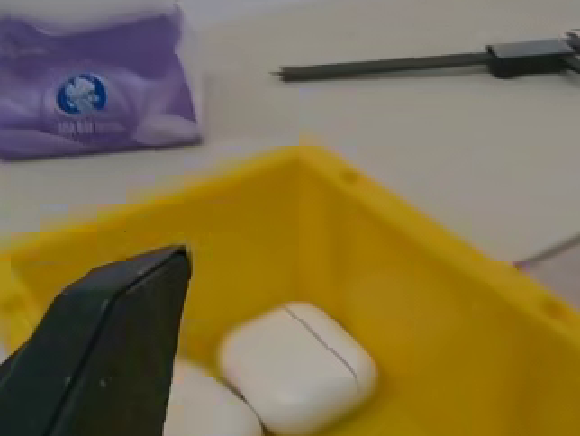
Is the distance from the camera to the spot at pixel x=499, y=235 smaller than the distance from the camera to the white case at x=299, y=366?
no
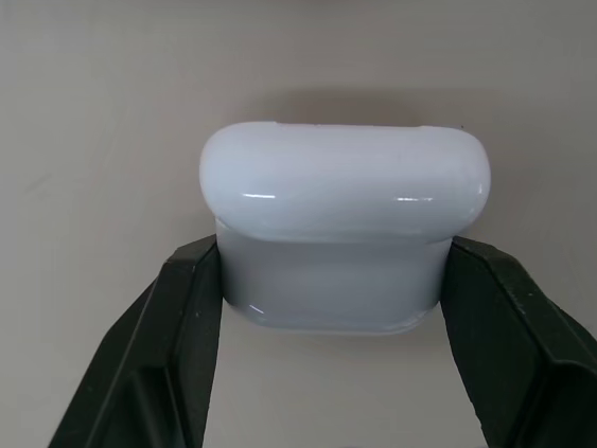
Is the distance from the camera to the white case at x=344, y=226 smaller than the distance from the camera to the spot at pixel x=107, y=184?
yes
